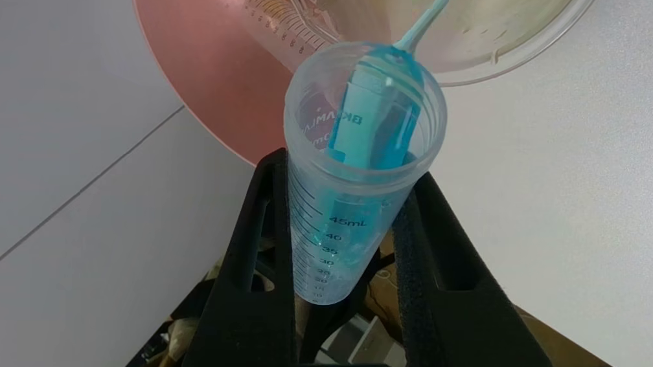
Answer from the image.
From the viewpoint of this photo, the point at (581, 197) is 24.9 cm away.
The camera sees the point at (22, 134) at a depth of 27.6 cm.
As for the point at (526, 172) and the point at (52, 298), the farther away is the point at (52, 298).
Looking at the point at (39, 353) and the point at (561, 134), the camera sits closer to the point at (561, 134).
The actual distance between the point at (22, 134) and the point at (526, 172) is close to 33.3 cm.
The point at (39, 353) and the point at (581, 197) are 50.2 cm apart.
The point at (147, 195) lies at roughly 44.9 cm from the camera.
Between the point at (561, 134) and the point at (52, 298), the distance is 44.6 cm.
